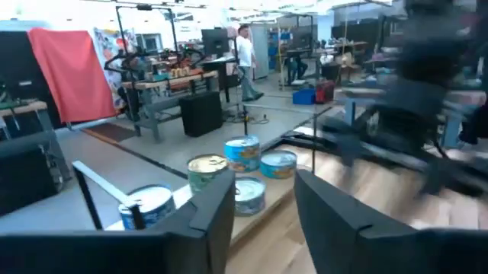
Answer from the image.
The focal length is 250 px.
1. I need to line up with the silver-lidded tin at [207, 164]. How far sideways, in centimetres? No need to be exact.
Left by 9 cm.
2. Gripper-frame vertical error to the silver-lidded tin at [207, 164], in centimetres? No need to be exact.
Down by 16 cm.
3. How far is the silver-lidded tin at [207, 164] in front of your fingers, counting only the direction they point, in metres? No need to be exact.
0.36 m.
